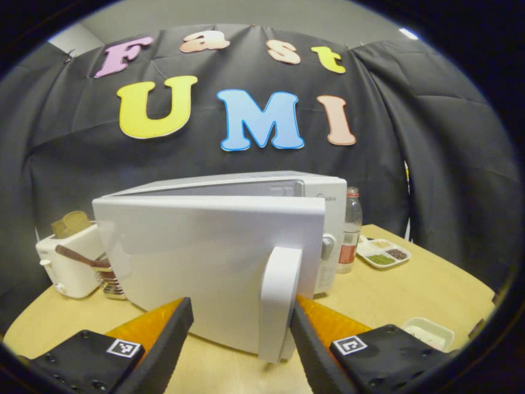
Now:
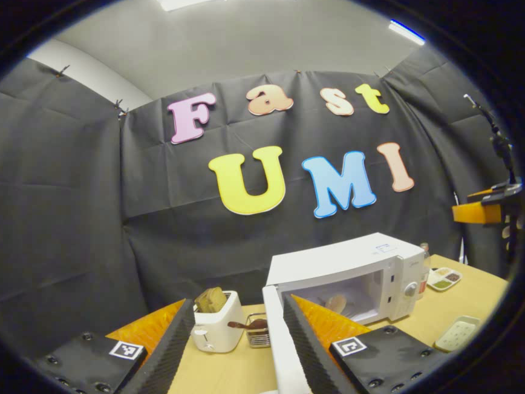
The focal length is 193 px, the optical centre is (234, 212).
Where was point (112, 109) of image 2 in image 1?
[61, 57]
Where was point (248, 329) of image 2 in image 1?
[94, 266]
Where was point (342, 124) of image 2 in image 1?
[281, 69]
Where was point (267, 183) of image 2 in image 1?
[171, 108]
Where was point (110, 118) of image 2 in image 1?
[55, 64]
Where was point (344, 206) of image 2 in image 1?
[261, 143]
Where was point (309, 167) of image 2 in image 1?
[225, 97]
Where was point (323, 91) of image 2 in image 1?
[271, 42]
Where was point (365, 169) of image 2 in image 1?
[296, 112]
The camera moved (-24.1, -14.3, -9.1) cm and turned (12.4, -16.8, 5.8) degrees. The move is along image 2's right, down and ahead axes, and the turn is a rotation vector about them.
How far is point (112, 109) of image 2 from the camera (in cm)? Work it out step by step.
Same point in image 1: (61, 57)
Lens distortion: too large to triangulate
Depth ≈ 100.8 cm
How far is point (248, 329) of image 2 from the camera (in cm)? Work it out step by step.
Same point in image 1: (94, 266)
Lens distortion: too large to triangulate
Depth ≈ 48.3 cm
